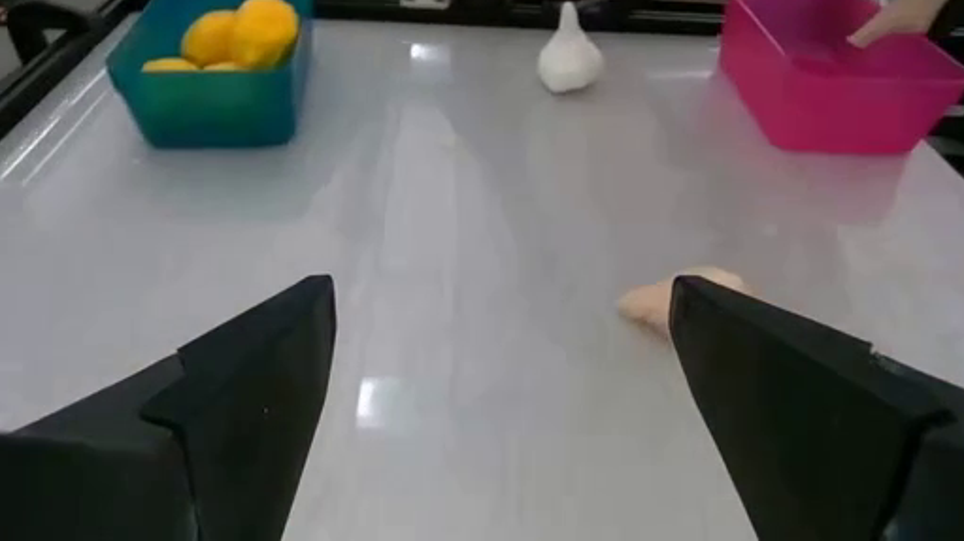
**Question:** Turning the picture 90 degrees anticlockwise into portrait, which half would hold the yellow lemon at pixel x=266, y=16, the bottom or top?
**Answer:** bottom

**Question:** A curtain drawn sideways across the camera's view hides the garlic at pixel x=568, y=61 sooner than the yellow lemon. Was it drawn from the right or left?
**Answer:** right

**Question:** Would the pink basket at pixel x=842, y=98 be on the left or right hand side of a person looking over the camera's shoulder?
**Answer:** right

